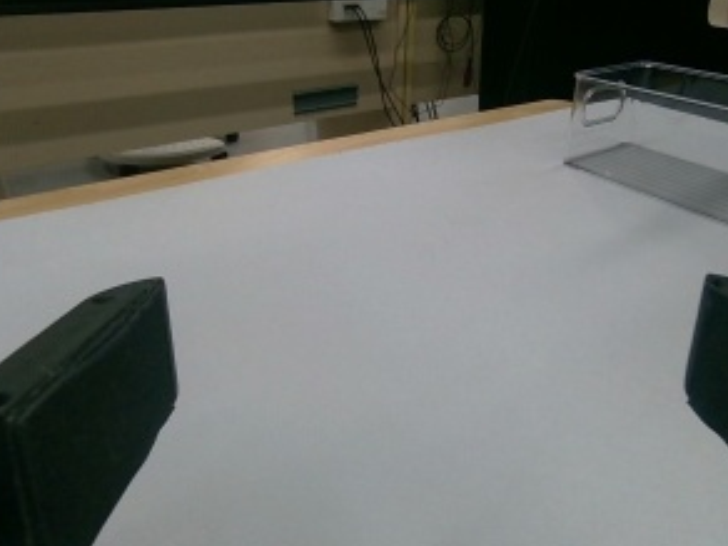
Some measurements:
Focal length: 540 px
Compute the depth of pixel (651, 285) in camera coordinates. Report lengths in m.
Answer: 0.290 meters
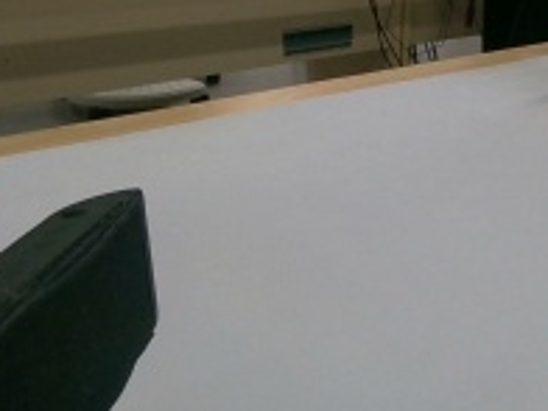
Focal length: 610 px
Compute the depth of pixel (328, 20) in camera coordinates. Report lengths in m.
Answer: 1.646 meters
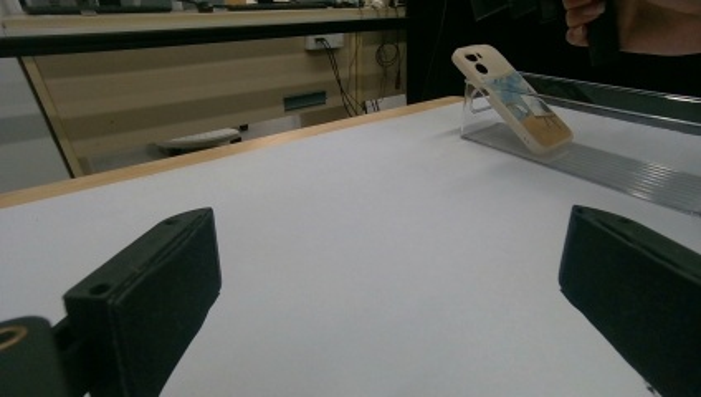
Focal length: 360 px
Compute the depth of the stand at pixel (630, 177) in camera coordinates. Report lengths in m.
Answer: 0.350 meters
